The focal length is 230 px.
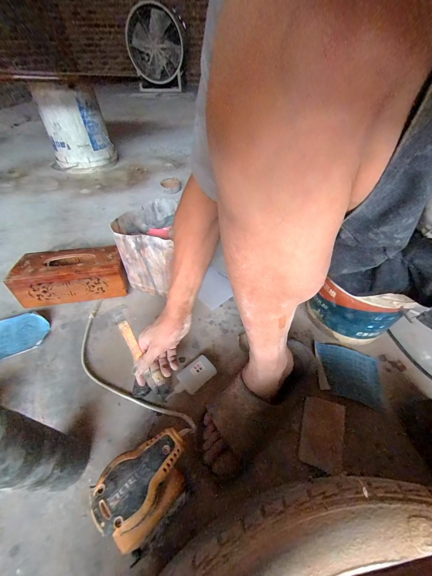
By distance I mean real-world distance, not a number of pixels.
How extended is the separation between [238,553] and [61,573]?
0.989ft

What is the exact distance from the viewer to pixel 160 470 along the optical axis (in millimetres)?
277

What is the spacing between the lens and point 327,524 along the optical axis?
186 millimetres

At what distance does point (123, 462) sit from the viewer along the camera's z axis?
0.28 metres

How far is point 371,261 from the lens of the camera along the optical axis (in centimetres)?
23.3

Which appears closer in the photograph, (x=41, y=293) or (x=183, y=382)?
(x=183, y=382)

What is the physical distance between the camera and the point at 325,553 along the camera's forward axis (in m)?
0.17

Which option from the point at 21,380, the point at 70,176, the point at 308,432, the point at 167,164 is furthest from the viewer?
the point at 167,164

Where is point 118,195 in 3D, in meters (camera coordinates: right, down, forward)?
(-0.449, -0.426, 1.049)

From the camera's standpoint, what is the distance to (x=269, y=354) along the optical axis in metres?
0.33

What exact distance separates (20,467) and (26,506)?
0.17m

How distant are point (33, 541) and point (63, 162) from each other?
1393 mm

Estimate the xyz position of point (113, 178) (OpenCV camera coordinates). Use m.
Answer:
(-0.516, -0.552, 1.147)

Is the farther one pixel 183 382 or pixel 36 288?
pixel 36 288

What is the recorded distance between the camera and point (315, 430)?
415 mm

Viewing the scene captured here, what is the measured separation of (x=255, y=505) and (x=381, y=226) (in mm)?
271

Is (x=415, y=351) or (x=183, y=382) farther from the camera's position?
(x=415, y=351)

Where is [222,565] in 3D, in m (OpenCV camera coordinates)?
(0.005, 0.213, 0.175)

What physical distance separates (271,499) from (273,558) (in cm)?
3.9

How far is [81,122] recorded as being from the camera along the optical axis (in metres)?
1.03

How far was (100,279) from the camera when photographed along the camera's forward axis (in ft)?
1.87

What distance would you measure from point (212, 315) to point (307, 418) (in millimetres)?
299

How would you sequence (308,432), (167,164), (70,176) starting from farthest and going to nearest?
(167,164)
(70,176)
(308,432)
